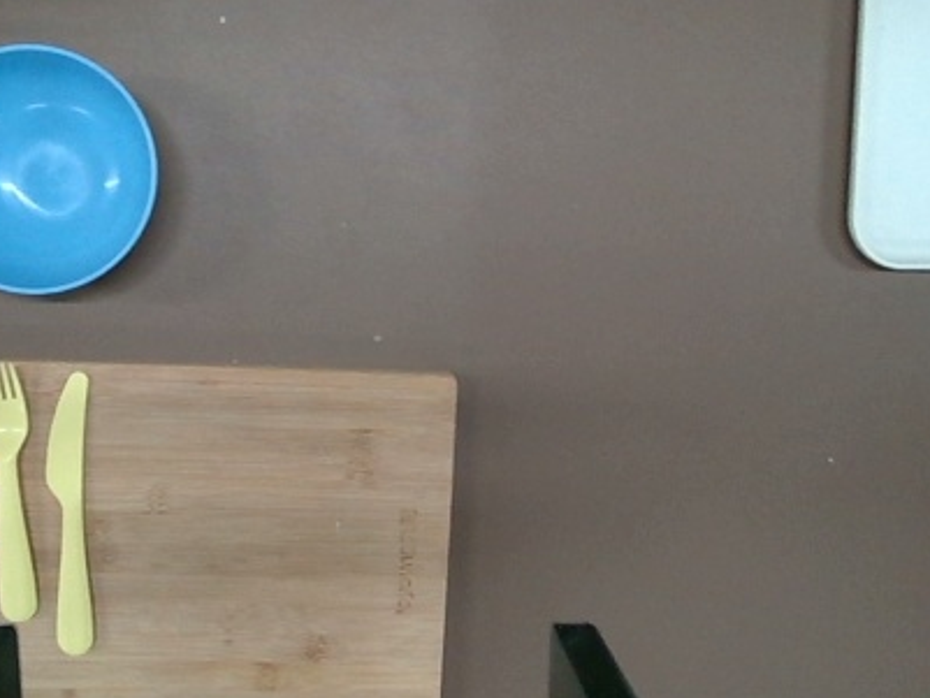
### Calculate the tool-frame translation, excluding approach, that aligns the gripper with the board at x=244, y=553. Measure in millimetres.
Go 51 mm left and 123 mm down.

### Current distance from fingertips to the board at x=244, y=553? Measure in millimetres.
Around 397 mm to the board at x=244, y=553.

